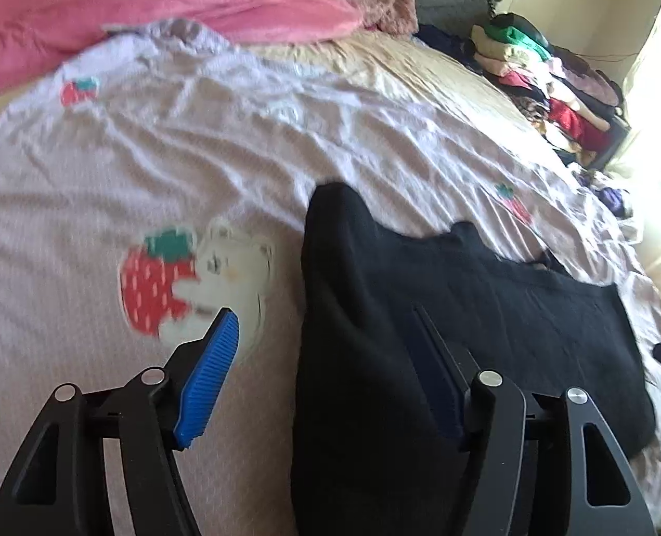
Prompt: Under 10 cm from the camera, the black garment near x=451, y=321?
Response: no

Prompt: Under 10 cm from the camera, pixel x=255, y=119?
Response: no

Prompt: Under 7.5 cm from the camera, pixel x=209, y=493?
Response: no

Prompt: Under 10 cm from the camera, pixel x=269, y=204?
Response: no

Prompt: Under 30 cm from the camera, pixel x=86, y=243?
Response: yes

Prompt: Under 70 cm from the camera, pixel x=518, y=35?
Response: no

